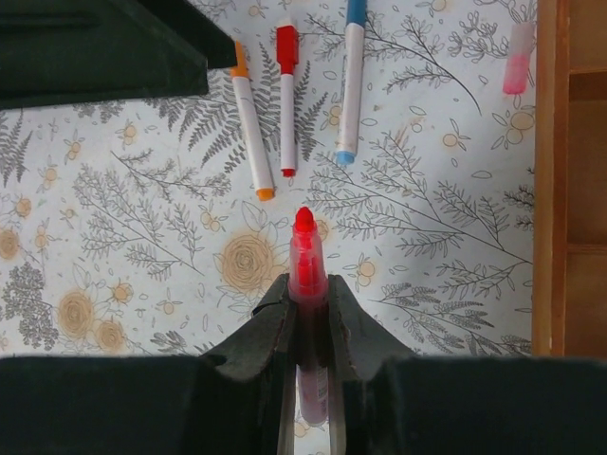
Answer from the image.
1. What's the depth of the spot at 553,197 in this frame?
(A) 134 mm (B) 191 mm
B
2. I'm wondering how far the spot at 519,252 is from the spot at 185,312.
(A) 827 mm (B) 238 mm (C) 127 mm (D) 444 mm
B
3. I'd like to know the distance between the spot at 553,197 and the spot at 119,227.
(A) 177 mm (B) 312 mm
B
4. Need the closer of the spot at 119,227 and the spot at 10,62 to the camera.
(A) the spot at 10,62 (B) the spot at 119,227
A
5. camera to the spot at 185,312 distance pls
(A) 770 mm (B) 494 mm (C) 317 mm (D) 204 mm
C
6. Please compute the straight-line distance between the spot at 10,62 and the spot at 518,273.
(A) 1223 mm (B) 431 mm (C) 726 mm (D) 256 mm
D
